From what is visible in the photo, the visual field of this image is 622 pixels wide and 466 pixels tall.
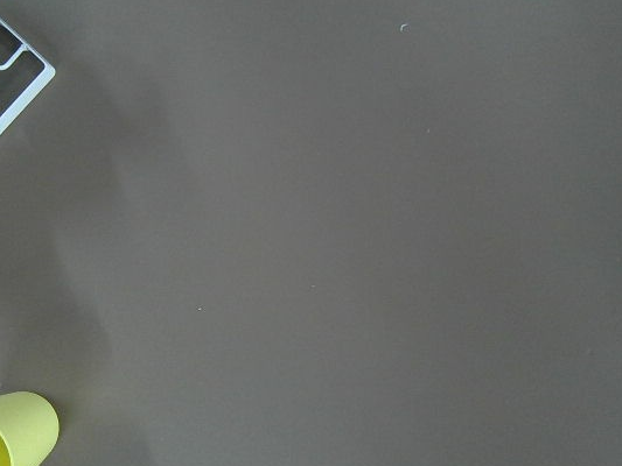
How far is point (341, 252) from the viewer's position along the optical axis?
0.421 meters

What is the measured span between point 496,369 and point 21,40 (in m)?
0.447

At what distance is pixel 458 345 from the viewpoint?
417 mm

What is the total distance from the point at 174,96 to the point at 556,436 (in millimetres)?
396

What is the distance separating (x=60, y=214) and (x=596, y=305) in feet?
1.387

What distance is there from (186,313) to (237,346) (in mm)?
47

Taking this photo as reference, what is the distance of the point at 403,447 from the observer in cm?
41.6

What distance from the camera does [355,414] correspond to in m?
0.418

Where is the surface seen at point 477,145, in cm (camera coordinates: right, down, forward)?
(12.9, -6.8, 42.0)

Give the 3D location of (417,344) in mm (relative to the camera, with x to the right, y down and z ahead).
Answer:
(82, 86, 418)

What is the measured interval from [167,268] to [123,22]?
19.8 centimetres

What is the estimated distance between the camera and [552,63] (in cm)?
41.9

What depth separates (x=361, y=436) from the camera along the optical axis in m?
0.417

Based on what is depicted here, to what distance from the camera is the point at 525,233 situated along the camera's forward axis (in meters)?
0.417

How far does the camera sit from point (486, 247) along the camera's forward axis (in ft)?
1.371

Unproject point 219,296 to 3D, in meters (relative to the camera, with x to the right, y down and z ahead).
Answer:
(-0.071, 0.049, 0.423)

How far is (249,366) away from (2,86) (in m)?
0.294

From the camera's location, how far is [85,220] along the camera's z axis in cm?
42.8
